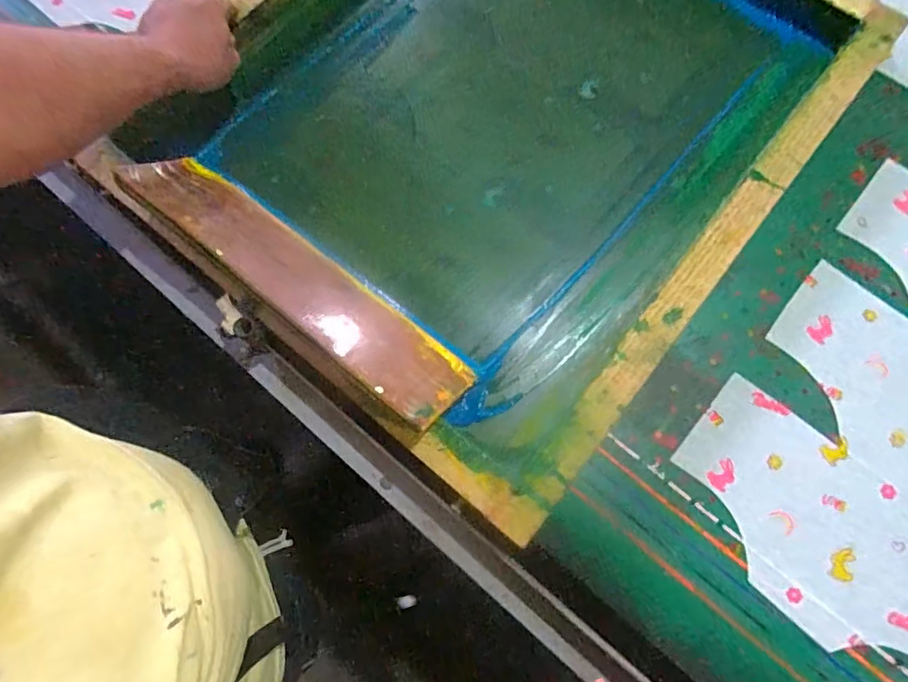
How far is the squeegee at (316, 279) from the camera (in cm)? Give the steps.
Edges: (141, 164), (450, 409)
True span ≈ 37.8 cm
Span in the image = √((450 - 141)² + (409 - 164)²) = 394 px
Focal length ≈ 540 px
Distance from the camera = focal length × true span / span in the image = 540 × 37.8 / 394 = 51.8 cm
